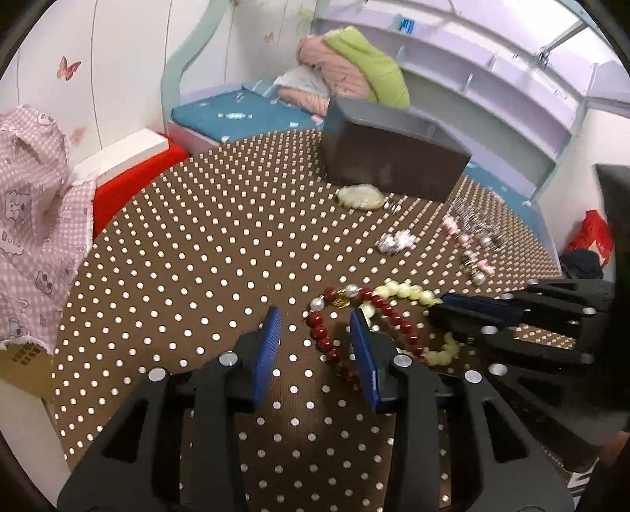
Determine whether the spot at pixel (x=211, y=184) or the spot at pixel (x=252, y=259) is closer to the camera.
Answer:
the spot at pixel (x=252, y=259)
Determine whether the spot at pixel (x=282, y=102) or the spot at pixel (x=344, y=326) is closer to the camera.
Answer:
the spot at pixel (x=344, y=326)
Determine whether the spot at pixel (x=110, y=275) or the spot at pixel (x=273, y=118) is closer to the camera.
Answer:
the spot at pixel (x=110, y=275)
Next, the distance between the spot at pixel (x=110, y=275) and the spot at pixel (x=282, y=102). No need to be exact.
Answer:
about 137 centimetres
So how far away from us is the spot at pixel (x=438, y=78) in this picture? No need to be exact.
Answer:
about 106 centimetres
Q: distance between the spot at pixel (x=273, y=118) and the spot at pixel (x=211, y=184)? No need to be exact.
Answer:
about 101 centimetres
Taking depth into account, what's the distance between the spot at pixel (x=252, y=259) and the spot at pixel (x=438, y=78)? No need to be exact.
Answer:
about 163 centimetres
